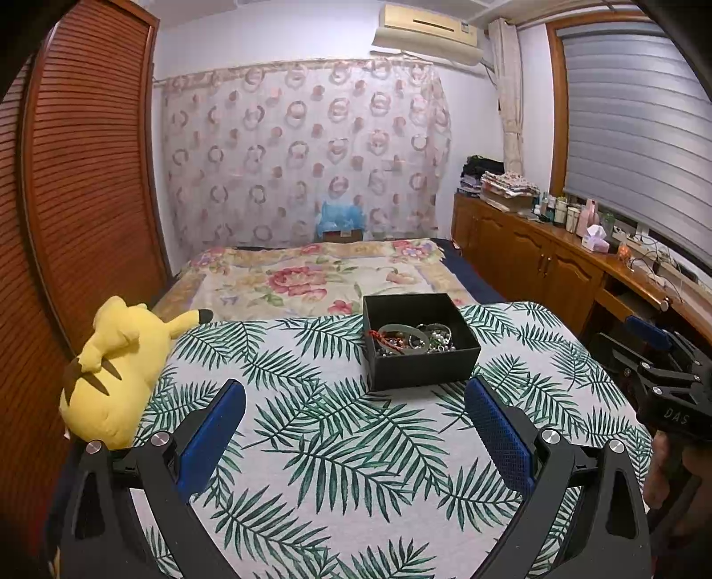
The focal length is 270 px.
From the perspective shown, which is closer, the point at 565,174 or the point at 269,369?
the point at 269,369

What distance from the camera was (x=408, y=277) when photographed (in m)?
1.21

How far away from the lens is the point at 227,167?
1738 millimetres

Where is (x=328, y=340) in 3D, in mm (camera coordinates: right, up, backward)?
(-40, -54, -393)

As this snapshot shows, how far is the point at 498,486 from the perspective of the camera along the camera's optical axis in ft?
0.65

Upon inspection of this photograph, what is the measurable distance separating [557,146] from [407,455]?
2133 mm

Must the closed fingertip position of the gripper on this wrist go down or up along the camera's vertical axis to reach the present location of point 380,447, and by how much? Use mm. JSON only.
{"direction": "down", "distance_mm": 112}

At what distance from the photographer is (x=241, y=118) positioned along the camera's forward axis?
1.57 metres

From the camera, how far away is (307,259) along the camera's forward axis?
137.0cm

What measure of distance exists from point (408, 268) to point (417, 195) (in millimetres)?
1083

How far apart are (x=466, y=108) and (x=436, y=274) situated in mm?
1675

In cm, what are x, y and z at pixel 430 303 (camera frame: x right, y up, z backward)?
(11.1, 0.0, -39.8)

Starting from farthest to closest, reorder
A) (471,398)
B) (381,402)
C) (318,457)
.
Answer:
1. (381,402)
2. (318,457)
3. (471,398)

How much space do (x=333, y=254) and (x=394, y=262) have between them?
318 mm

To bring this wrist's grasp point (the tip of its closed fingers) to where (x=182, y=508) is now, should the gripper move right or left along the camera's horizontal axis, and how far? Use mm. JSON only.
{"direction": "left", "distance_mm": 39}

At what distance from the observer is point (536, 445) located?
61 millimetres

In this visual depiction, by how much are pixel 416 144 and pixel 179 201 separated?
1956 millimetres

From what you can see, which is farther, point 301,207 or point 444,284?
point 301,207

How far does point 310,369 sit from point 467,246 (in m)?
2.07

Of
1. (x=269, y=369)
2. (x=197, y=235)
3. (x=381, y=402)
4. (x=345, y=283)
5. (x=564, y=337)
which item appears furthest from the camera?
(x=197, y=235)

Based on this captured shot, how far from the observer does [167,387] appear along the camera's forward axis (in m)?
0.29

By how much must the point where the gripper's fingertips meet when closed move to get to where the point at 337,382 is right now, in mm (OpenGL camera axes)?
(-22, -63, -197)

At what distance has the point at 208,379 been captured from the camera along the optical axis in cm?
31.9

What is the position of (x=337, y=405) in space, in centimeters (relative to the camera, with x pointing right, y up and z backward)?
(-2.1, -11.6, -29.7)

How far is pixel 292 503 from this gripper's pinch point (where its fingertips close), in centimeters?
17.0

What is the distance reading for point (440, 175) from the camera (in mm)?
2019

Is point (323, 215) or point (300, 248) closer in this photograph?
point (300, 248)
